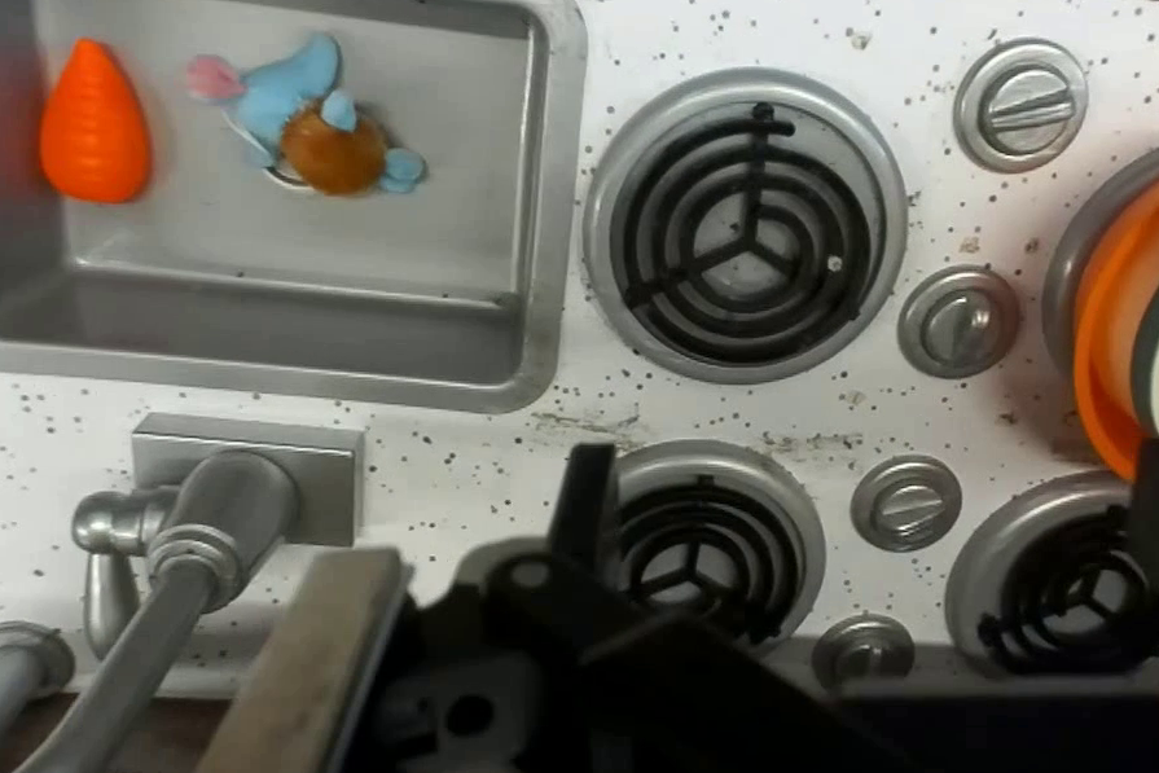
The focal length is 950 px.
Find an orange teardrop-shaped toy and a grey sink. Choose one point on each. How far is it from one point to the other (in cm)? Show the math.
Orange teardrop-shaped toy: pixel (96, 126), depth ~ 43.9 cm
Grey sink: pixel (279, 374), depth ~ 42.9 cm
Difference in the image plane ~ 14.5 cm
Depth difference = 43.9 - 42.9 = 1.0 cm
Distance = sqrt(difference in the image plane**2 + depth difference**2) = sqrt(14.5**2 + 1.0**2) = 14.5 cm
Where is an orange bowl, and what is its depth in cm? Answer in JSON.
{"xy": [1092, 386], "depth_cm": 37.6}
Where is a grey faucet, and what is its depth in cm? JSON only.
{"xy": [237, 500], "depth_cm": 40.3}
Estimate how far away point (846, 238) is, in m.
0.405
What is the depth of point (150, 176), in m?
0.463
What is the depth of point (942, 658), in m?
0.491
